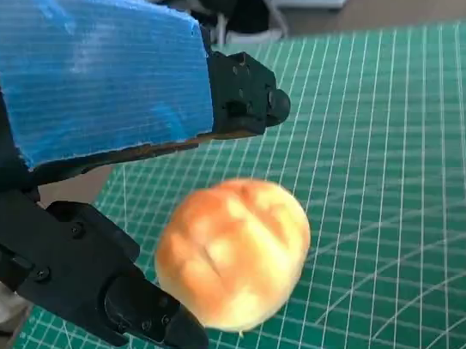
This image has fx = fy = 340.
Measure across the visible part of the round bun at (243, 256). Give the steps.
Physical span ≈ 6.6 cm
Opposite edges: (170, 218), (296, 284)
Span in the image = √((296 − 170)² + (284 − 218)²) = 142 px
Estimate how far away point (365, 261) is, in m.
0.169
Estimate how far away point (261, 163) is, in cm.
22.7
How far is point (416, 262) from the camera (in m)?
0.161
